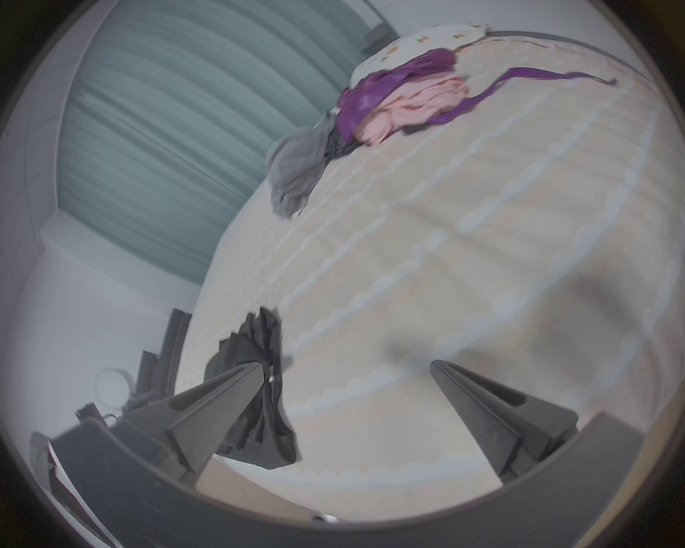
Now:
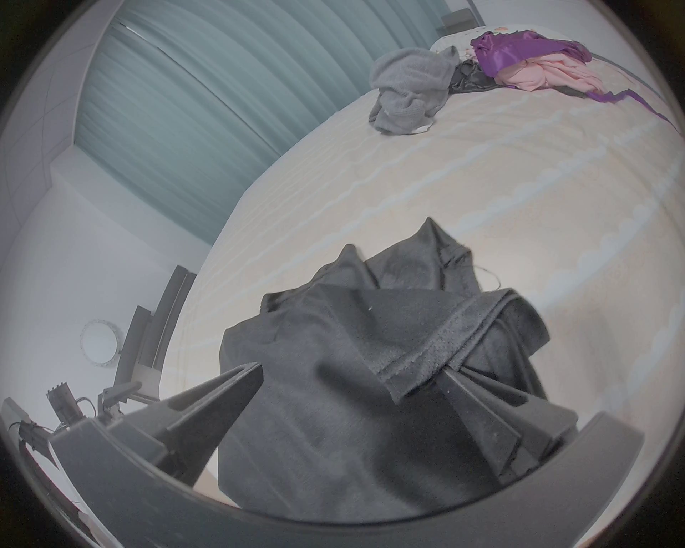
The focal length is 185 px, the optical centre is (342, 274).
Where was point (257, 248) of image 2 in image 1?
[223, 304]
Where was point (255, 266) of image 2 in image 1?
[222, 318]
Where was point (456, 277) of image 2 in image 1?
[269, 334]
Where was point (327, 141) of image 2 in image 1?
[265, 204]
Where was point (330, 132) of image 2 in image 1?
[270, 190]
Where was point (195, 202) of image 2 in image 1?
[180, 249]
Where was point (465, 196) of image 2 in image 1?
[288, 283]
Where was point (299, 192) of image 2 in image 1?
[244, 259]
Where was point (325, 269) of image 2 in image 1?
[242, 325]
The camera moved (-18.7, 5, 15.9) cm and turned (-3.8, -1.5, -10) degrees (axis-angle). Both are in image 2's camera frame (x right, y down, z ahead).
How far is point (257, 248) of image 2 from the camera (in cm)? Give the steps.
Match in image 1: (223, 304)
Lens distortion: too large to triangulate
Estimated depth ≈ 37.6 cm
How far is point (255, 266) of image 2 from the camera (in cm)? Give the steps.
Match in image 1: (222, 318)
Lens distortion: too large to triangulate
Estimated depth ≈ 33.3 cm
